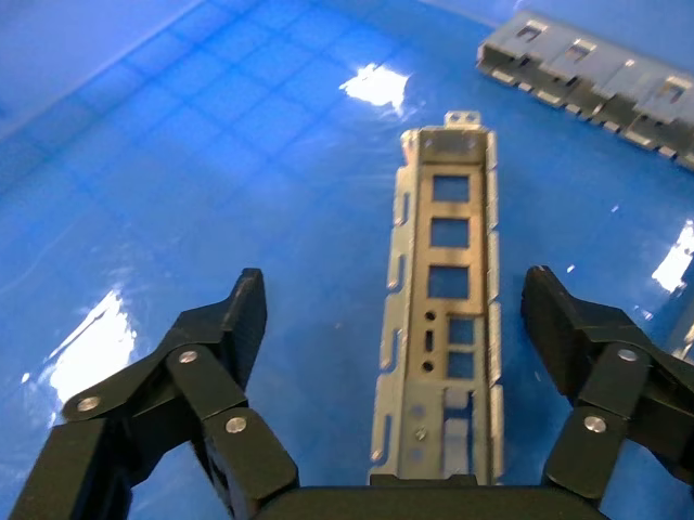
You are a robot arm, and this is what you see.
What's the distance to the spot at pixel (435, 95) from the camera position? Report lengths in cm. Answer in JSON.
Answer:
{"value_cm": 20.3}
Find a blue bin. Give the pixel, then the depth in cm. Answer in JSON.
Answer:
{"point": [69, 163], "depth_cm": 21.9}
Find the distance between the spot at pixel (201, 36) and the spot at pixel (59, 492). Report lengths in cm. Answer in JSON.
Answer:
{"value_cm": 22.5}
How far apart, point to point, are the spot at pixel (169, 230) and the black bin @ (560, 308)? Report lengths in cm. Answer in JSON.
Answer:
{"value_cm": null}
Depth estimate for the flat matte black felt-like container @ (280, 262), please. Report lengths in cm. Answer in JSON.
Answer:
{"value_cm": null}
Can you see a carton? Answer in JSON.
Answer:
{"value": false}
